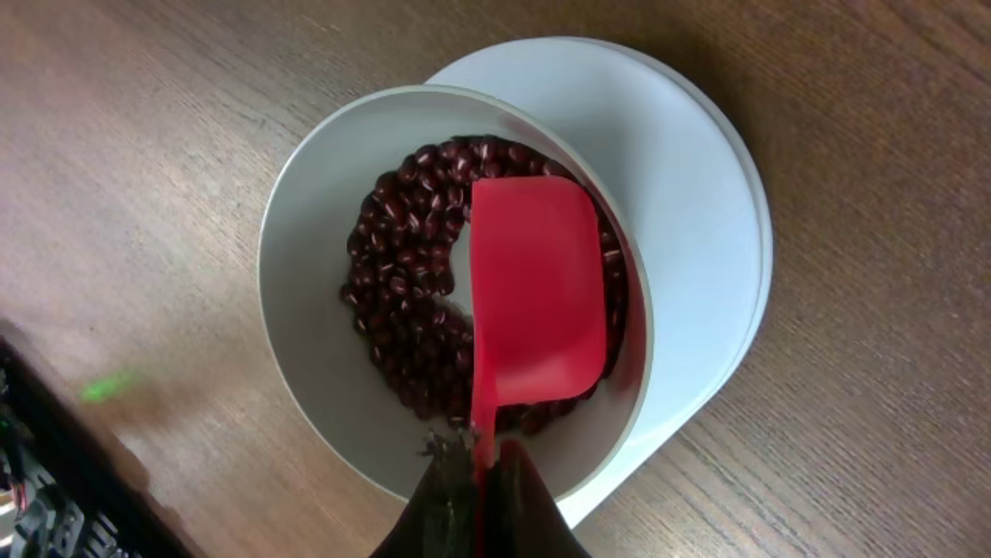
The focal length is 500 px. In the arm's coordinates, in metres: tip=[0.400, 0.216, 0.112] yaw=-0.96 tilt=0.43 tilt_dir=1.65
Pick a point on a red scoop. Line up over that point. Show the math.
Red scoop: pixel (538, 304)
Where the gripper would land: (601, 304)
Error right in the image ≈ 0.000 m
Error up in the image ≈ 0.024 m
Image right, in the arm's axes = (cos(yaw), sin(yaw)) = (cos(-0.96), sin(-0.96)) = (0.574, -0.819)
Image up, in the arm's axes = (-sin(yaw), cos(yaw)) = (0.819, 0.574)
Move = error right · image right + error up · image up = 0.000 · (0.574, -0.819) + 0.024 · (0.819, 0.574) = (0.020, 0.014) m
New position = tip + move = (0.400, 0.216) + (0.020, 0.014) = (0.420, 0.230) m
Length of the move = √(0.020² + 0.014²) = 0.024 m
Already lined up (within 0.02 m)? 0.024 ≥ 0.02, so no
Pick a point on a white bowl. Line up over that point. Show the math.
White bowl: pixel (400, 118)
Where the gripper would land: (601, 304)
Error right in the image ≈ -0.048 m
Error up in the image ≈ 0.068 m
Image right, in the arm's axes = (cos(yaw), sin(yaw)) = (cos(-0.96), sin(-0.96)) = (0.574, -0.819)
Image up, in the arm's axes = (-sin(yaw), cos(yaw)) = (0.819, 0.574)
Move = error right · image right + error up · image up = -0.048 · (0.574, -0.819) + 0.068 · (0.819, 0.574) = (0.028, 0.078) m
New position = tip + move = (0.400, 0.216) + (0.028, 0.078) = (0.428, 0.294) m
Length of the move = √(0.028² + 0.078²) = 0.083 m
Already lined up (within 0.02 m)? 0.083 ≥ 0.02, so no
